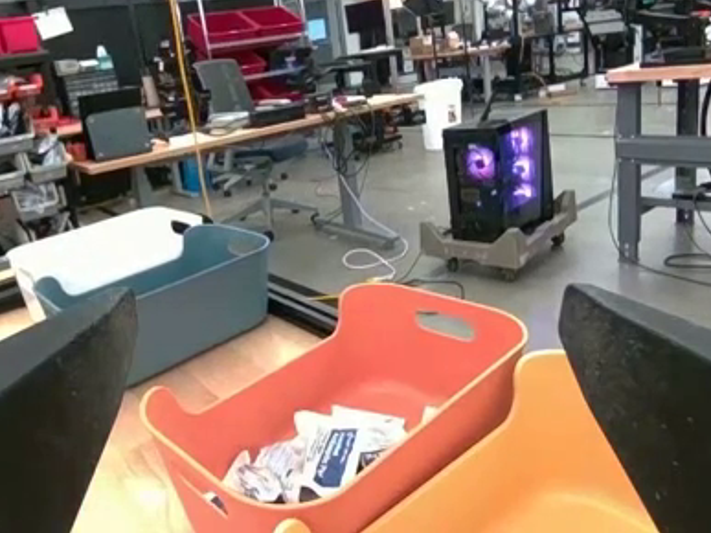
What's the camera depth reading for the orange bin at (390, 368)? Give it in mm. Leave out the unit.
438
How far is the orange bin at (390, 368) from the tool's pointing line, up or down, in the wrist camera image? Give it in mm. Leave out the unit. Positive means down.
+209
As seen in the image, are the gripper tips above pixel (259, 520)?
yes
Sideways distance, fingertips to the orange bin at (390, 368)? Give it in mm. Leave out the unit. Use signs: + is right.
+63
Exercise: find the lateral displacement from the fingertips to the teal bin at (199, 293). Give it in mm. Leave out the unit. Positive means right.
-90
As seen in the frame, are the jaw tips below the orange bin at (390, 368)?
no
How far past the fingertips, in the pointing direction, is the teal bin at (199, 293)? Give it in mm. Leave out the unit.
365
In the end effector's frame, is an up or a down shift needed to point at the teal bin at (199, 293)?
down
